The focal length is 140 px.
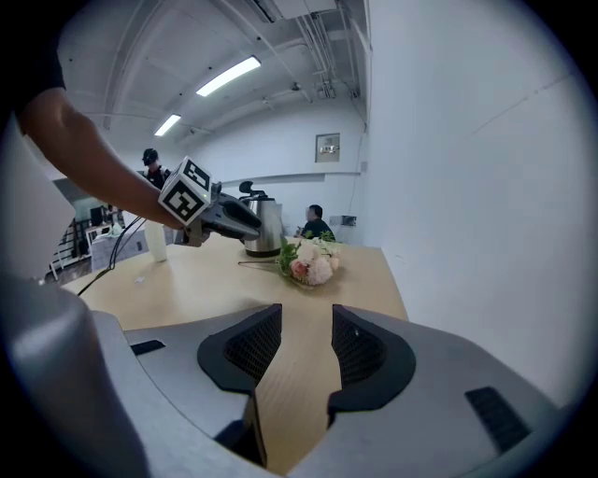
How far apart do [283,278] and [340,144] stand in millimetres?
2682

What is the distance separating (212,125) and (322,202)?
3.754m

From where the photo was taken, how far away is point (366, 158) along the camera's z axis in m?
2.115

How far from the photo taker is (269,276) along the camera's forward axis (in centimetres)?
37.2

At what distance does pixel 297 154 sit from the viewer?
255.1cm

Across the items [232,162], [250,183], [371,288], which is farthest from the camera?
[232,162]

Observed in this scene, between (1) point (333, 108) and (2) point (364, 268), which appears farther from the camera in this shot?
(1) point (333, 108)

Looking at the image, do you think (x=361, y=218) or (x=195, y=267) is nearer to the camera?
(x=195, y=267)

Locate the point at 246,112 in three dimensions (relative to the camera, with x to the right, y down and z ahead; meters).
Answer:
(-1.373, -2.984, 2.520)

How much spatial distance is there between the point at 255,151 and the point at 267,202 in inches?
124.93

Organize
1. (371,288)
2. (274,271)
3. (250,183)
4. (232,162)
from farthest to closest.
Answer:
(232,162)
(250,183)
(274,271)
(371,288)

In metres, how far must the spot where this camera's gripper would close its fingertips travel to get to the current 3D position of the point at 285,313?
0.172

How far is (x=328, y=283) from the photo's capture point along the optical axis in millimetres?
351

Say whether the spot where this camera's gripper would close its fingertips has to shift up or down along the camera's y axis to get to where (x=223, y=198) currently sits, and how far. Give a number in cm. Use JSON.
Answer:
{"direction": "up", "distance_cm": 14.0}

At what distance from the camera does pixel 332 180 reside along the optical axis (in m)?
2.470

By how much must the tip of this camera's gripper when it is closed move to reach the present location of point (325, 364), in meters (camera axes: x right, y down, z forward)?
(0.036, 0.121, 0.048)

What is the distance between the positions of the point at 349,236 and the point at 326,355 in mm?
2648

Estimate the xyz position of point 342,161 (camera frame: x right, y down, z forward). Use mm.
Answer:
(682, -1376, 2299)

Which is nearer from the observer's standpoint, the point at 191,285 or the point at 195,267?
the point at 191,285

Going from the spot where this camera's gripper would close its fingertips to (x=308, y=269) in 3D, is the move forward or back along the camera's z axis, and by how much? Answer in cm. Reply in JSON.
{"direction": "forward", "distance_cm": 19.2}

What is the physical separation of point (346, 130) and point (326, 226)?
1858 mm

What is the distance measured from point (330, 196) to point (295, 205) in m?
0.762

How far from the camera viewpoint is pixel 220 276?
354mm

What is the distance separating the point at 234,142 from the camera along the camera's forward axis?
2.969m

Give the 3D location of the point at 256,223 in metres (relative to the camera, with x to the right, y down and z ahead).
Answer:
(-0.116, -0.037, 0.332)

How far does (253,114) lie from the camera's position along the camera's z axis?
2.580 meters

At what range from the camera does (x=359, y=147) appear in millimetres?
2112
